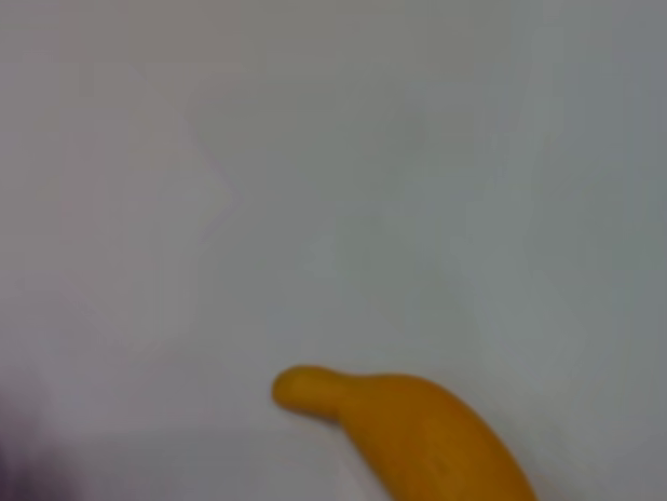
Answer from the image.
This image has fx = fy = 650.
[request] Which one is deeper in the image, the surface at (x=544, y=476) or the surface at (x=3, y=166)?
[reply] surface at (x=3, y=166)
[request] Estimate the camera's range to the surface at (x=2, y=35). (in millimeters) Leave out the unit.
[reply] 353
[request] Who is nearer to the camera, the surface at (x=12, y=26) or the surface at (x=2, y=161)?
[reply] surface at (x=2, y=161)
